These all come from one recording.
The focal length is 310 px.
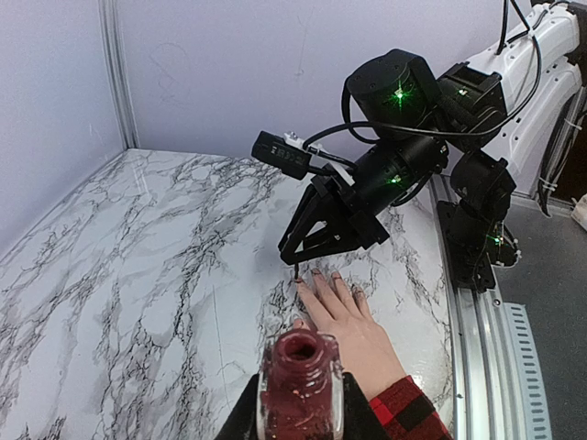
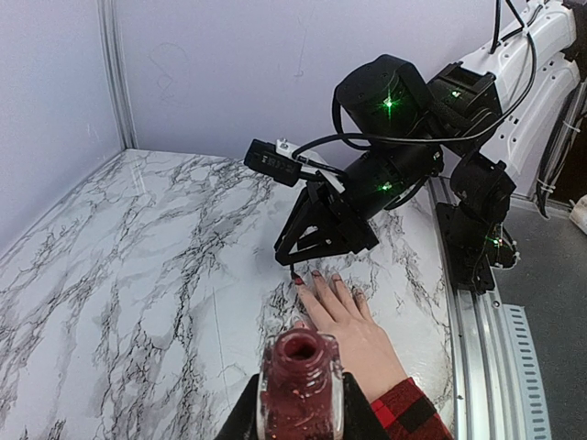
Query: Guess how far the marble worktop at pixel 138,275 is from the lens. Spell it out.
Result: Three hundred seventy-seven millimetres.
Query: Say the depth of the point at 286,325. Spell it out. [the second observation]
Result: Three hundred thirty-three millimetres.
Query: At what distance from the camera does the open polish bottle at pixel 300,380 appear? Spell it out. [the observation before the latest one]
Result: Sixty-seven millimetres.
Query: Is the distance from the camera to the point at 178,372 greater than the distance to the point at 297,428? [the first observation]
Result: Yes.
